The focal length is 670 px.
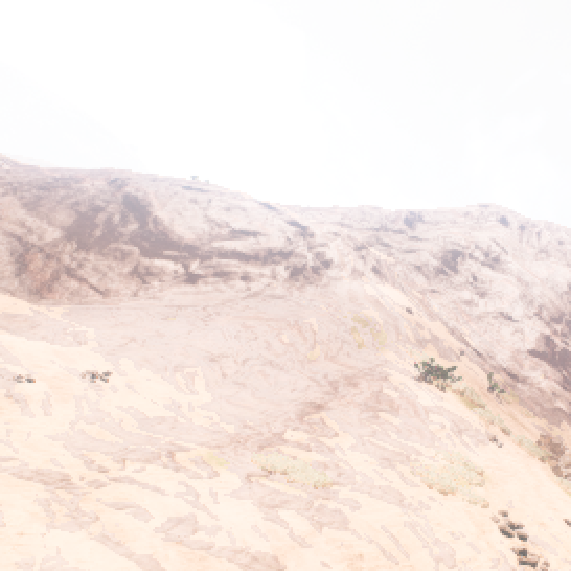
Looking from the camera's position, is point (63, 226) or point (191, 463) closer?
point (191, 463)

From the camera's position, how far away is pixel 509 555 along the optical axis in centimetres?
902

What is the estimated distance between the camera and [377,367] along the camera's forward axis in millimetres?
16479

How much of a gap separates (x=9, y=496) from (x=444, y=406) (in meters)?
9.63

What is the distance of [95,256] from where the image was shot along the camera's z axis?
23.2 m

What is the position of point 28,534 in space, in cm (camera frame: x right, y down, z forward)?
(-241, 245, 683)

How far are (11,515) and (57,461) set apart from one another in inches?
86.3

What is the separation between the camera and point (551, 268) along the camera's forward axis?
3431 centimetres

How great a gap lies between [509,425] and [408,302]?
8.34 meters

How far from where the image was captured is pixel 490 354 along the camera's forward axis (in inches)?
1005

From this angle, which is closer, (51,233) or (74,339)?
(74,339)

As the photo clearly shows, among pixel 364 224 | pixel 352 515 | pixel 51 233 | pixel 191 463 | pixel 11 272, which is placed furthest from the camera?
pixel 364 224

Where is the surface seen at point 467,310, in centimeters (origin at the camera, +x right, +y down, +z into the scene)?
(811, 116, 2867)

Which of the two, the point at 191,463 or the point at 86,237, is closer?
the point at 191,463

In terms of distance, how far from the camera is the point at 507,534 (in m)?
9.61

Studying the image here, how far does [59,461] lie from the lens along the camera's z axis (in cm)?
945

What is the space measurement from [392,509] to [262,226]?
50.3ft

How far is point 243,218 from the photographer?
24.1m

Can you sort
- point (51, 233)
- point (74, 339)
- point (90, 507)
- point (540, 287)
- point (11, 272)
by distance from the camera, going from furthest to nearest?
point (540, 287) > point (51, 233) > point (11, 272) > point (74, 339) > point (90, 507)

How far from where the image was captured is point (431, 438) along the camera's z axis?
1303 cm

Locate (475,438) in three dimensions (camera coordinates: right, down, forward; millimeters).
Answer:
(4150, 3341, 13781)

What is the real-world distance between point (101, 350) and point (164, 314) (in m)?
3.64

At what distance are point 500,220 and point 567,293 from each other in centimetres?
679
